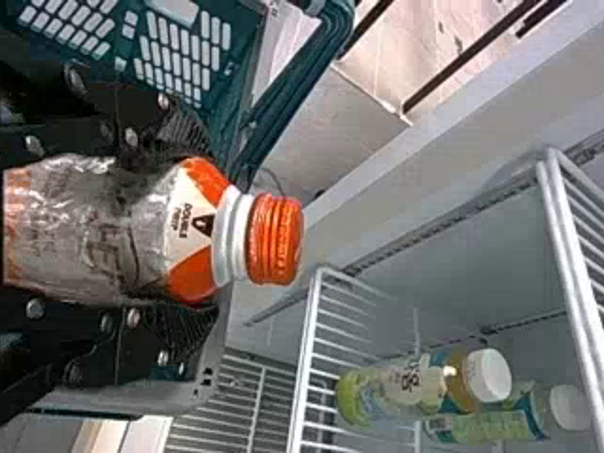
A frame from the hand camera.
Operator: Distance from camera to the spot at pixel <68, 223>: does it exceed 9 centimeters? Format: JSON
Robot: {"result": true}
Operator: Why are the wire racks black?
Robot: The wire racks are actually white, not black.
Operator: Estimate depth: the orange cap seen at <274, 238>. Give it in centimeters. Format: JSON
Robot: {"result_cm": 16.9}
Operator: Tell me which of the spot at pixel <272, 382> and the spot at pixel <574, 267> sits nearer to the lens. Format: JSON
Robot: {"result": "spot at pixel <574, 267>"}
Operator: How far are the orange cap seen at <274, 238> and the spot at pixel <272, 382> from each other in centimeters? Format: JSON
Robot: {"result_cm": 71.9}
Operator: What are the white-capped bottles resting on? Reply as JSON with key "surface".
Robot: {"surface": "white wire shelf"}
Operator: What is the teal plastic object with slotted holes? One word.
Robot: Basket
